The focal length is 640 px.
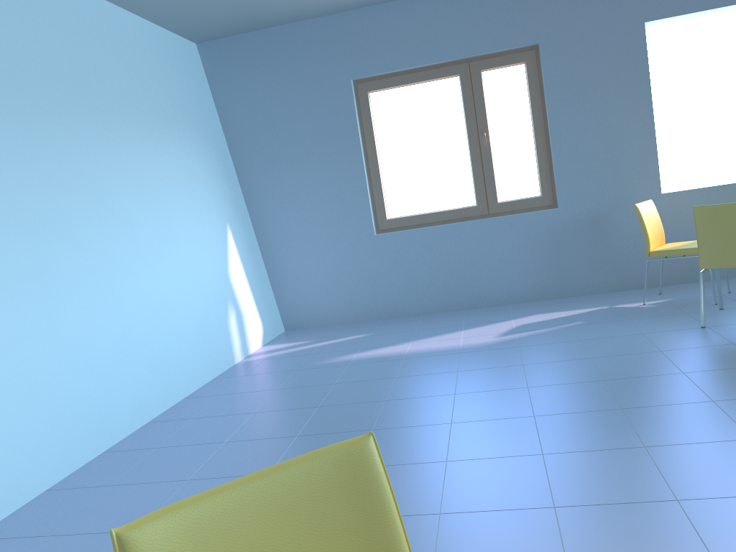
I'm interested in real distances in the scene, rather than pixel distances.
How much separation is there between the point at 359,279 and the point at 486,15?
2293mm

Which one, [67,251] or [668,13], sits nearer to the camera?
[67,251]

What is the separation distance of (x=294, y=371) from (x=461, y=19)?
2.96 meters

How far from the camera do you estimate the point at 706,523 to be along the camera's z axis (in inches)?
68.7

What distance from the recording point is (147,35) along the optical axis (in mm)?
4472

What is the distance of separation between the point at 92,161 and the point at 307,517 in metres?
3.12

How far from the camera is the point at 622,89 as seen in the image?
4780 millimetres

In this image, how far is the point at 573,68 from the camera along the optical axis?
4820 millimetres

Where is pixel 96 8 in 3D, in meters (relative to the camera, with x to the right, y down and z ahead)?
(-1.66, -1.63, 3.89)

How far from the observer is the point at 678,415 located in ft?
8.16

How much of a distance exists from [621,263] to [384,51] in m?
2.50

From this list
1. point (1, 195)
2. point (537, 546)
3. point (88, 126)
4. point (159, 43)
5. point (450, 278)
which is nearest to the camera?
point (537, 546)

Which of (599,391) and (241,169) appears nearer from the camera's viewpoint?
(599,391)

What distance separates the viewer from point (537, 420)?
266 cm

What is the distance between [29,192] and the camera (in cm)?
289

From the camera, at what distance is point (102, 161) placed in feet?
11.5

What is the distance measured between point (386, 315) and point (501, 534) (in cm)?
354

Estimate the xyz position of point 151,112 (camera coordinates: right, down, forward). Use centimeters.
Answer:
(-143, -108, 422)

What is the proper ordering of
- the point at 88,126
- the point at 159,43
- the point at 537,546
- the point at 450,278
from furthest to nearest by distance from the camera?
the point at 450,278 > the point at 159,43 > the point at 88,126 > the point at 537,546

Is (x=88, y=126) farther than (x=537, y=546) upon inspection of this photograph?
Yes

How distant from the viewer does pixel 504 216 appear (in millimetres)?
5066

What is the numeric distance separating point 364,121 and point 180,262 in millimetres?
2007

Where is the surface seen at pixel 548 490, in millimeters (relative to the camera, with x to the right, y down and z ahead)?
(582, 693, 2060)
